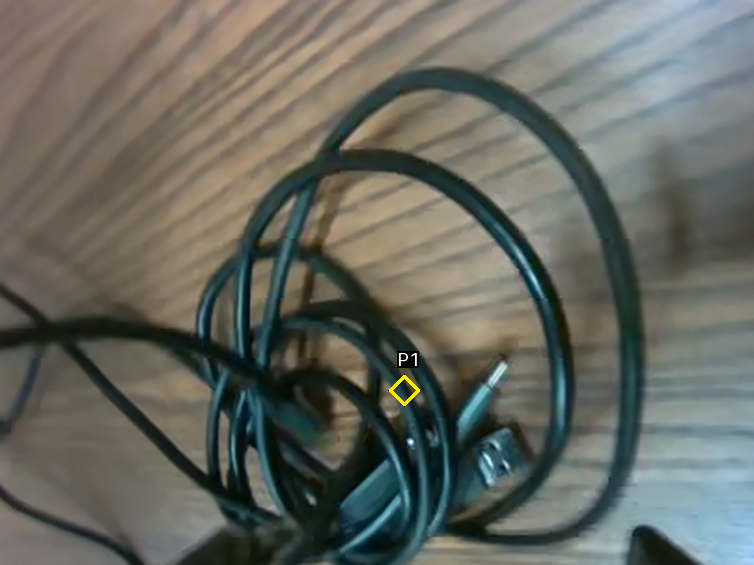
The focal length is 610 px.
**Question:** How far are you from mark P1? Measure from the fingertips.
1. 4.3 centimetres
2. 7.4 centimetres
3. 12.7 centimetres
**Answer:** 2

